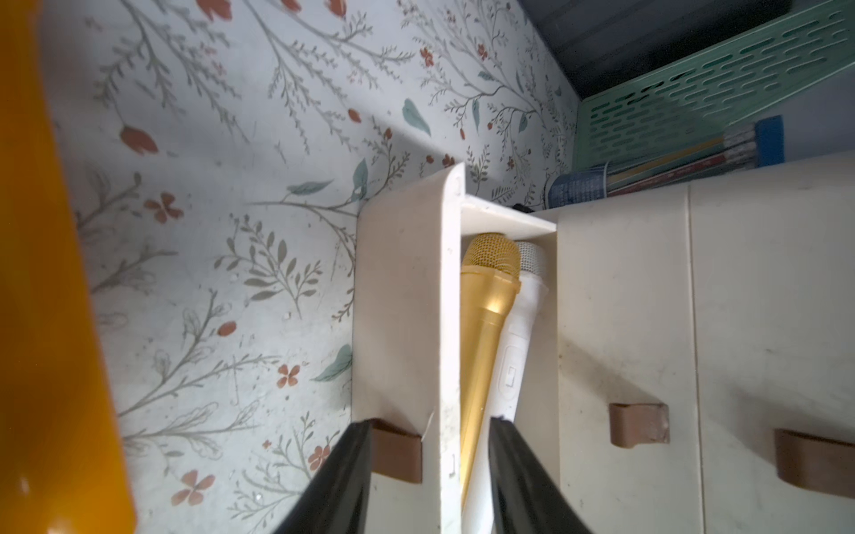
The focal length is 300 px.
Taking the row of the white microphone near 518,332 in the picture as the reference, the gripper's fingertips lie below it.
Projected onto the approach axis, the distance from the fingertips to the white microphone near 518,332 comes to 128 mm.
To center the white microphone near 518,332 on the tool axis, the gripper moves 72 mm right and 63 mm down.
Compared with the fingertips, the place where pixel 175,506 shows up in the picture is lower.
